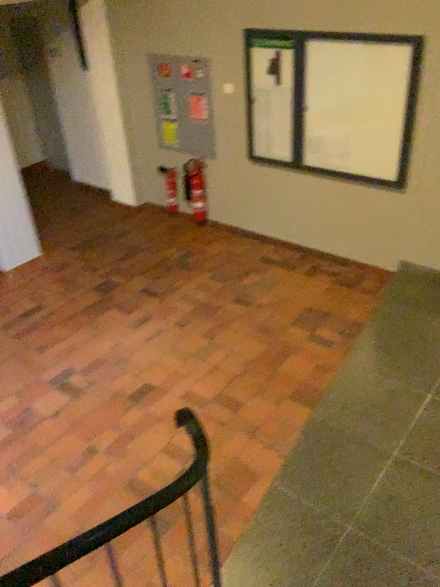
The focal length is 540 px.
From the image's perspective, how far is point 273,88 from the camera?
466 cm

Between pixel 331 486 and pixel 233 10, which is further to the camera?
pixel 233 10

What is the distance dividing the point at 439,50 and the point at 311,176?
4.93 feet

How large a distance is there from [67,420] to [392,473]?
2038 millimetres

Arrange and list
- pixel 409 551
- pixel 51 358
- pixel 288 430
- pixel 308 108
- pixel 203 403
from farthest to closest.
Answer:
1. pixel 308 108
2. pixel 51 358
3. pixel 203 403
4. pixel 288 430
5. pixel 409 551

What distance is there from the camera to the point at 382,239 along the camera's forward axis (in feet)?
15.4

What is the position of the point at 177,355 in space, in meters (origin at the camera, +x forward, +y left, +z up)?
(4.08, 0.32, -0.46)

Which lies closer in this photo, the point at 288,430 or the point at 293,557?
the point at 293,557

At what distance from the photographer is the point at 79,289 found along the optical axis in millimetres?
4953

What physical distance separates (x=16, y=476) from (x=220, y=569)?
1.42 m

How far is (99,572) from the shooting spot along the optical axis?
2.68m

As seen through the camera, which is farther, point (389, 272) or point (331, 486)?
point (389, 272)

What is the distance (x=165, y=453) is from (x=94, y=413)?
62 cm

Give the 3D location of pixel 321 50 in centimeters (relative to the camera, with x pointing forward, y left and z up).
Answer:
(420, -80, 192)

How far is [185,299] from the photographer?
4700 mm

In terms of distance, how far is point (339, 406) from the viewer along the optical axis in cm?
333

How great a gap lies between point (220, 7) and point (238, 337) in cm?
288

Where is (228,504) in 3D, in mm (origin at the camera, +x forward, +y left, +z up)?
(2997, -45, -1149)

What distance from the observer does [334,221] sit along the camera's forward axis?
492cm

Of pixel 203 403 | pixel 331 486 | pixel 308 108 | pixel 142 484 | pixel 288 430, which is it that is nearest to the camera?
pixel 331 486

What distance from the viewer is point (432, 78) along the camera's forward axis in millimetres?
3786

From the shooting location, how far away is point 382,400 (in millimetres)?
3341

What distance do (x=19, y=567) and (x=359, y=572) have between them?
1.66 metres
